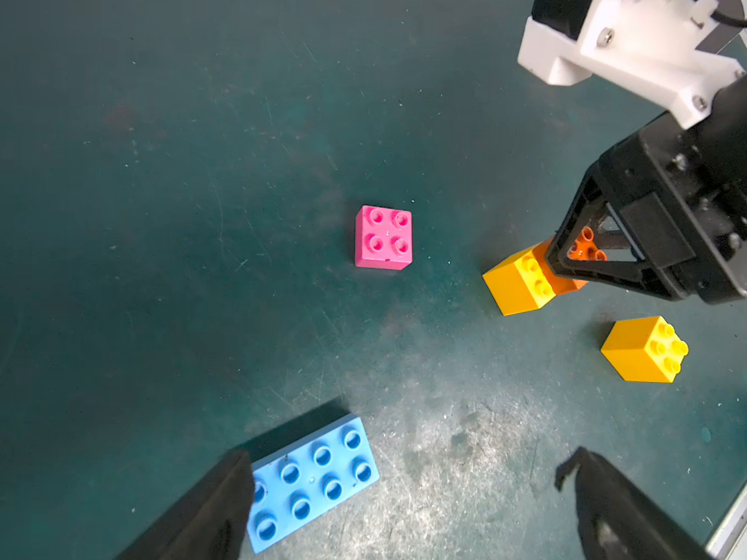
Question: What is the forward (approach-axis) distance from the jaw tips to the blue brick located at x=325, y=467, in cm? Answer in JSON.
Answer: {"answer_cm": 5.5}

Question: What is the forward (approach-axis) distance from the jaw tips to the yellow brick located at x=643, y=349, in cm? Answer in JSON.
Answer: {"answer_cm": 13.9}

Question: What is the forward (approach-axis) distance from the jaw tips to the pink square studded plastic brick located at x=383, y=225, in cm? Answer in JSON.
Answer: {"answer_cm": 14.5}

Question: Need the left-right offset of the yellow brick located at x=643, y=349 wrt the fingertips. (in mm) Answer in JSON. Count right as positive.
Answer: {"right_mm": 157}

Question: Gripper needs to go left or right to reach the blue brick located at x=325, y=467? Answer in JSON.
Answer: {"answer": "left"}

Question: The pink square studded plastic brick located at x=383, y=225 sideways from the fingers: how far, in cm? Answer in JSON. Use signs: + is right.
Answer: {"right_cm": -1.8}

